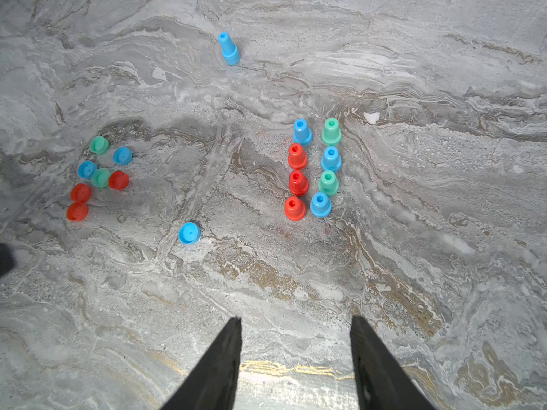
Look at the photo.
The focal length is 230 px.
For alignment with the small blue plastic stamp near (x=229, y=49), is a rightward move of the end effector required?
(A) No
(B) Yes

(A) No

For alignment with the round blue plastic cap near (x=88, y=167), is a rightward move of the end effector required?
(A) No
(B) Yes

(A) No

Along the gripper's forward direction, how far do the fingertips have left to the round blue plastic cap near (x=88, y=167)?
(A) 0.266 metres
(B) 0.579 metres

(A) 0.266 metres

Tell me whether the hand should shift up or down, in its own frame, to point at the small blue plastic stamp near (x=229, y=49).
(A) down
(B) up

(B) up

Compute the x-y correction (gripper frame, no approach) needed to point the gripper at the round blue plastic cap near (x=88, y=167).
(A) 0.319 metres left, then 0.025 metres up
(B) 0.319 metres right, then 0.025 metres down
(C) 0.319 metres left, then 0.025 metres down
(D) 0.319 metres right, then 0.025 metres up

(C) 0.319 metres left, then 0.025 metres down

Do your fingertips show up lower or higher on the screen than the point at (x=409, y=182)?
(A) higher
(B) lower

(B) lower

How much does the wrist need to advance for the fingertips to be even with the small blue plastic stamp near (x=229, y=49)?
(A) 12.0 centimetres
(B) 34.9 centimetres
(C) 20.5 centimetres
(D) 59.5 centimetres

(B) 34.9 centimetres

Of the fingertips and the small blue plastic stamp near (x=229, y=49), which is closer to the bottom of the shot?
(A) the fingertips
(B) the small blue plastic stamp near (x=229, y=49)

(A) the fingertips

